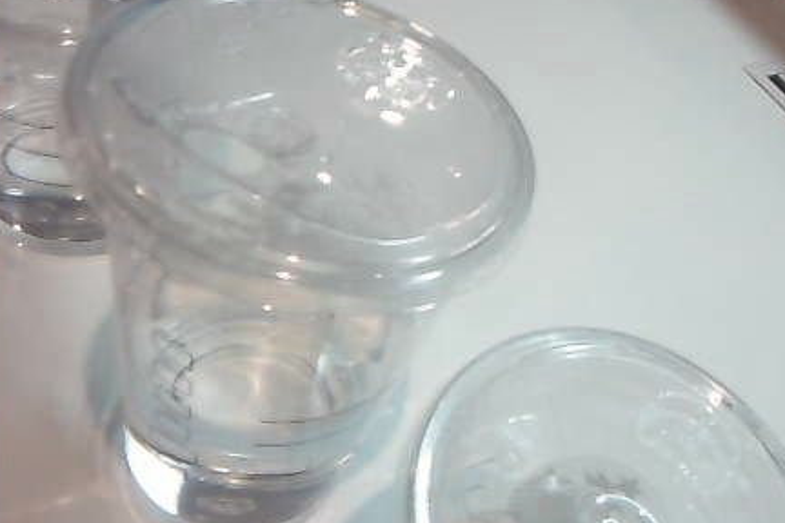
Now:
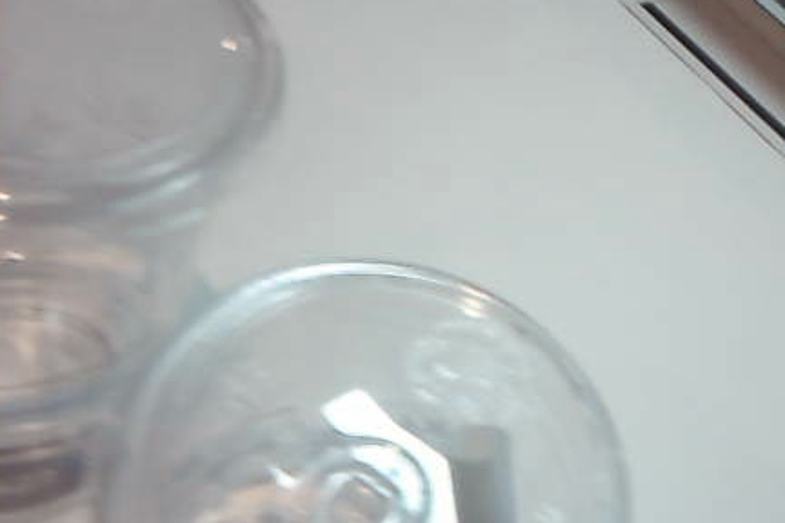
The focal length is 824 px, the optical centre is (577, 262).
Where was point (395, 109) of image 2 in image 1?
[548, 173]
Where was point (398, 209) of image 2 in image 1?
[553, 268]
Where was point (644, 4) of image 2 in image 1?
[771, 77]
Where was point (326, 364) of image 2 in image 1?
[571, 423]
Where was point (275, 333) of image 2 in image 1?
[531, 394]
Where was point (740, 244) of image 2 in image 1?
out of view
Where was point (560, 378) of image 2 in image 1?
[764, 450]
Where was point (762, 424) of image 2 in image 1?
out of view
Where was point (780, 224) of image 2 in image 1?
out of view
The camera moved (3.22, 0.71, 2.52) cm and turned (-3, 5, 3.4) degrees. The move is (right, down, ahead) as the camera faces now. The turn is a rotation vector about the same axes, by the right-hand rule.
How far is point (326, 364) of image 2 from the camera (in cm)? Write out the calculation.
Match in image 1: (571, 423)
Lens distortion: small
Without the rotation = (571, 423) rotated by (3, -5, -3.4) degrees = (508, 381)
Shift in x = 508 - 326 = 182 px
Pixels from centre = 508 - 577 = -69 px
Depth = (focal length * move right - pixels from centre * move ahead) / shift = (824 * 3.22 - (-69) * 2.52) / 182 = (2653.28 - (-173.88)) / 182 = 2827.16 / 182 = 15.5 cm
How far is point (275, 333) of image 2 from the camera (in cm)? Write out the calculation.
Match in image 1: (531, 394)
Lens distortion: small
Without the rotation = (531, 394) rotated by (3, -5, -3.4) degrees = (466, 356)
Shift in x = 466 - 275 = 191 px
Pixels from centre = 466 - 577 = -111 px
Depth = (focal length * move right - pixels from centre * move ahead) / shift = (824 * 3.22 - (-111) * 2.52) / 191 = (2653.28 - (-279.72)) / 191 = 2933 / 191 = 15.4 cm
